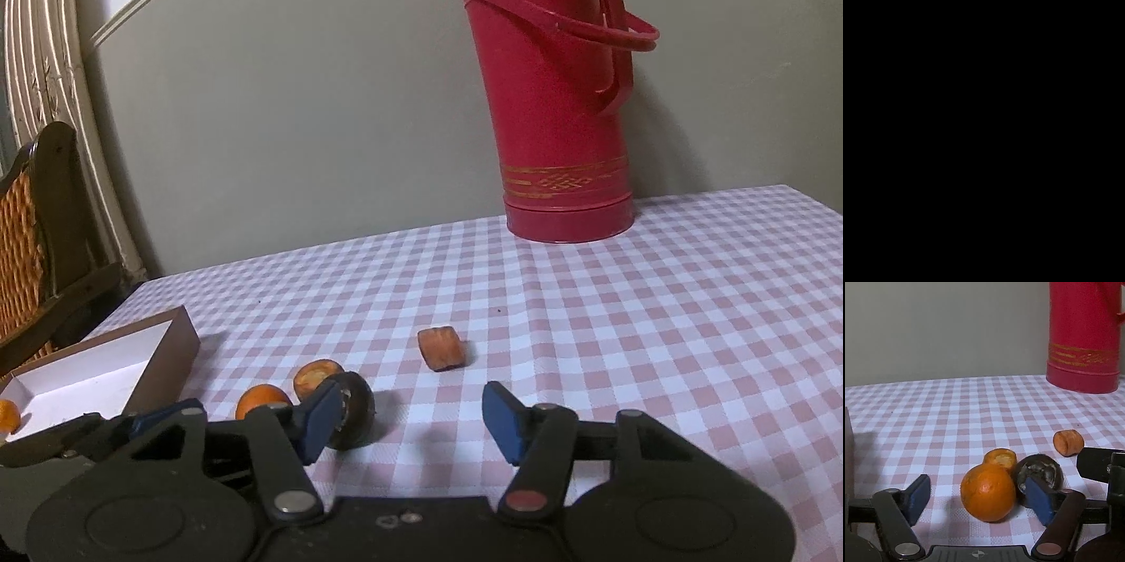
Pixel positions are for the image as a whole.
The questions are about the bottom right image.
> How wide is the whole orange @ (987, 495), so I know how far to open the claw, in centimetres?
3.7 centimetres
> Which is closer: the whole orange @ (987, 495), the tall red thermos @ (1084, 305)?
the whole orange
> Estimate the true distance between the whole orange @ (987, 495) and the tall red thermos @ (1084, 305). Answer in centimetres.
34.2 centimetres
